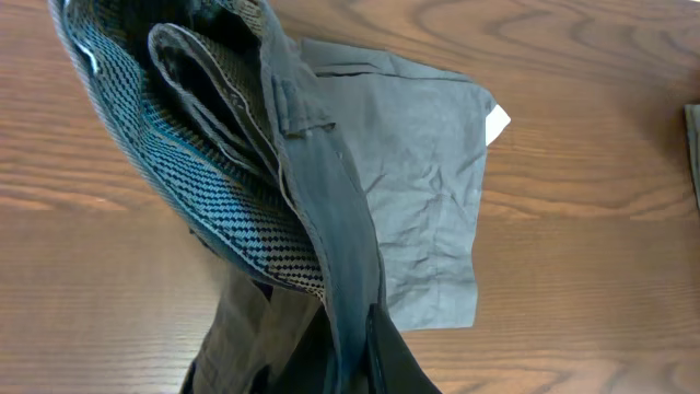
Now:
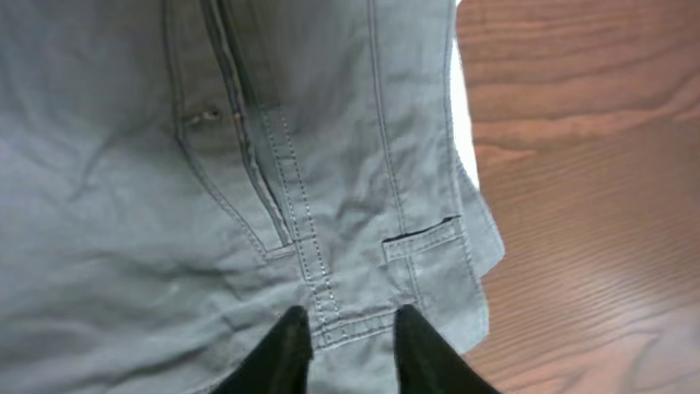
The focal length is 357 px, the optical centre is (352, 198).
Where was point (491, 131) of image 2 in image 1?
[512, 200]
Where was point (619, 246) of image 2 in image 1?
[595, 290]
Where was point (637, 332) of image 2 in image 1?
[611, 357]
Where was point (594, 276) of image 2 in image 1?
[577, 305]
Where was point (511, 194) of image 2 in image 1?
[523, 238]
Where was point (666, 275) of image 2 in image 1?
[632, 321]
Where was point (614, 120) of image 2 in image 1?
[589, 210]
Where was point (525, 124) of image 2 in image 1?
[533, 200]
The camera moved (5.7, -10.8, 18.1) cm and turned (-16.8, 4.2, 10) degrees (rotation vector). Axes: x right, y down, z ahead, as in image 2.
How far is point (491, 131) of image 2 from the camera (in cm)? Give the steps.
Match in image 1: (512, 200)
Lens distortion: small
Corrected for the turn = (512, 200) rotated by (16.8, -4.2, -10) degrees = (478, 68)
Disparity in y = 68 - 131 = -63 px
Pixels from centre = 68 - 198 = -130 px
Depth = (focal length * move down - pixels from centre * move ahead) / disparity = (357 * (-10.8) - (-130) * 18.1) / (-63) = (-3855.6 - (-2353)) / (-63) = -1502.6 / (-63) = 23.9 cm
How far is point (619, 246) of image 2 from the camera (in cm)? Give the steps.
Match in image 1: (595, 290)
Lens distortion: small
Corrected for the turn = (595, 290) rotated by (16.8, -4.2, -10) degrees = (558, 144)
Disparity in y = 144 - 246 = -102 px
Pixels from centre = 144 - 198 = -54 px
Depth = (focal length * move down - pixels from centre * move ahead) / disparity = (357 * (-10.8) - (-54) * 18.1) / (-102) = (-3855.6 - (-977.4)) / (-102) = -2878.2 / (-102) = 28.2 cm
